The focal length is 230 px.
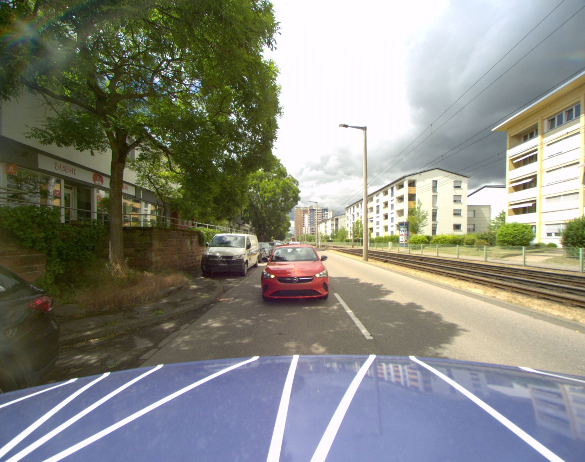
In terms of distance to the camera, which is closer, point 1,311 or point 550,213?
point 1,311

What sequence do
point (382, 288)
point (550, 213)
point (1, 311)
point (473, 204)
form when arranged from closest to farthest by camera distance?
point (1, 311), point (382, 288), point (550, 213), point (473, 204)

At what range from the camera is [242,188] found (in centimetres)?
799

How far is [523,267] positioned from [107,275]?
18.5 m

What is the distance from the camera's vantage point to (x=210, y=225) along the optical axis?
1501 cm

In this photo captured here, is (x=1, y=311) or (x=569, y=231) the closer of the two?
(x=1, y=311)

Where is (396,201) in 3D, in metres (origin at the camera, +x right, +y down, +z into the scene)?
(21.45, -5.96, 46.58)

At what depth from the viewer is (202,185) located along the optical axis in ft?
16.3

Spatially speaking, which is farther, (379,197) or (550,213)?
(379,197)

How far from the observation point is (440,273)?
10444 mm

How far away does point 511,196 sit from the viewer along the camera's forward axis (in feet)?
85.7

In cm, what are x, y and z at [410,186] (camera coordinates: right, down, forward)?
(2220, -831, 4256)

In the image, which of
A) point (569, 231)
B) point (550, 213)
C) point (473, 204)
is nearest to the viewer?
point (569, 231)

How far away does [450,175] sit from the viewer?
42732 mm

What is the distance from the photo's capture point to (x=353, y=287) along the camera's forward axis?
733 centimetres

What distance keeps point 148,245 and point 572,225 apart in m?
22.2

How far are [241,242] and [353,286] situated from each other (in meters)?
6.09

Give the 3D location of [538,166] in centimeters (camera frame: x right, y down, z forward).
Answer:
(2506, -648, 2298)

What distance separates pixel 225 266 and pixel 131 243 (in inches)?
128

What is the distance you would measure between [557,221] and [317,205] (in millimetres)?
33544

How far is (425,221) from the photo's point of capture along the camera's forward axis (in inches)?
1666

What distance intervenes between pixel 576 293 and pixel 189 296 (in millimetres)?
11223

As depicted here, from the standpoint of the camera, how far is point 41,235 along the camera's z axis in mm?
4294
